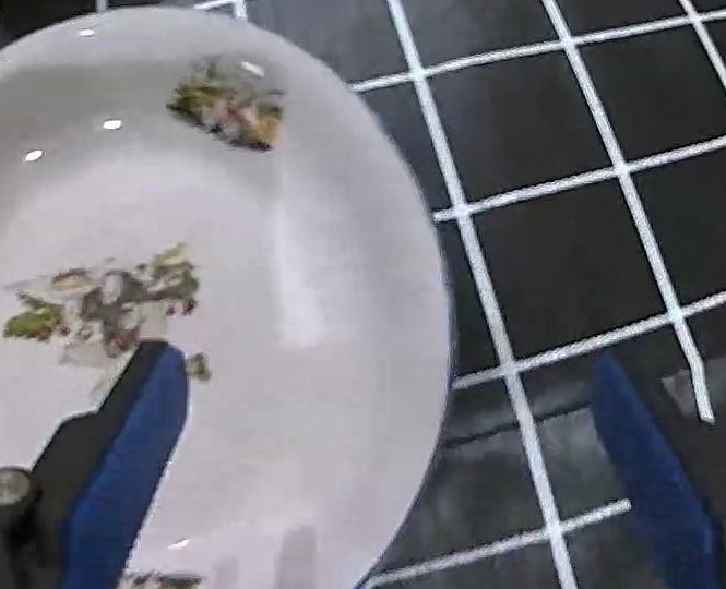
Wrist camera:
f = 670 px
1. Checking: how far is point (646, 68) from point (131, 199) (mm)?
169 millimeters
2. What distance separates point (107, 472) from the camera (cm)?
8.5 centimeters
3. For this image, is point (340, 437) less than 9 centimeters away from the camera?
Nope
